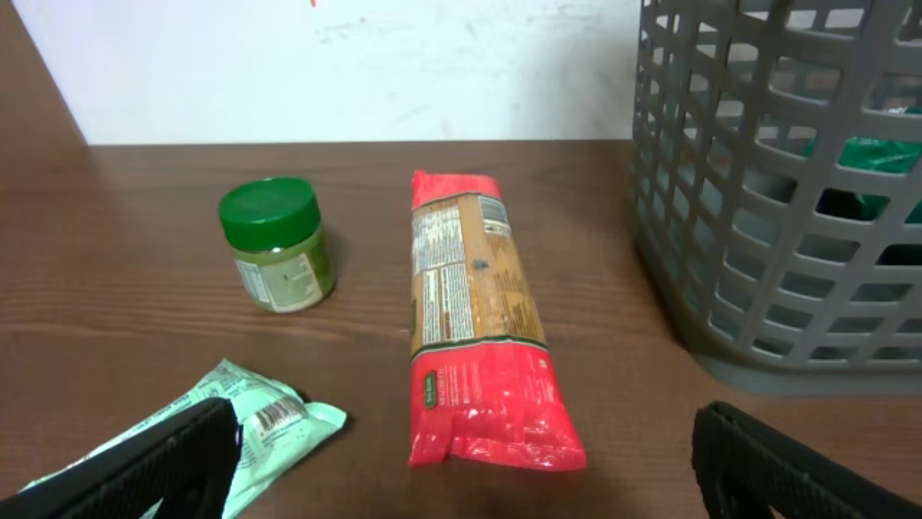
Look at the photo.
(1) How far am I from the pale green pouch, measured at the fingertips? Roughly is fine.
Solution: About 178 millimeters straight-line.
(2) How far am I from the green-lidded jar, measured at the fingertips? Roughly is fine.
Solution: About 266 millimeters straight-line.
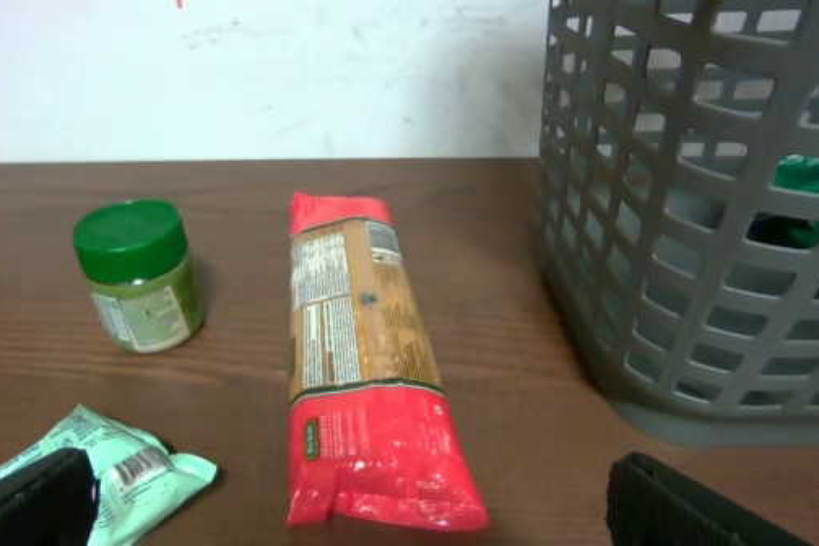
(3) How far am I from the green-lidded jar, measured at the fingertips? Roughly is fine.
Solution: About 266 millimeters straight-line.
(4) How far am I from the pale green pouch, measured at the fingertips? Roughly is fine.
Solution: About 178 millimeters straight-line.
